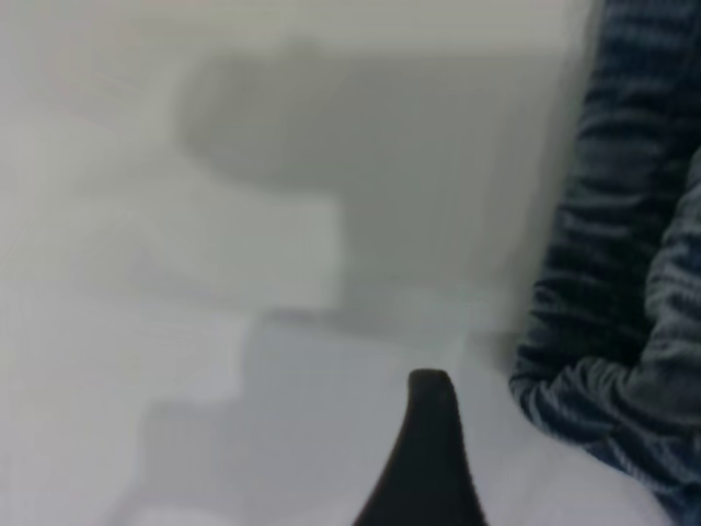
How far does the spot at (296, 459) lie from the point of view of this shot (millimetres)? 171 millimetres
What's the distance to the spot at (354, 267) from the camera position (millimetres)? 164 millimetres
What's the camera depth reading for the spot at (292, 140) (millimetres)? 159 millimetres
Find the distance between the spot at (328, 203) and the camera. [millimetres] 161 millimetres
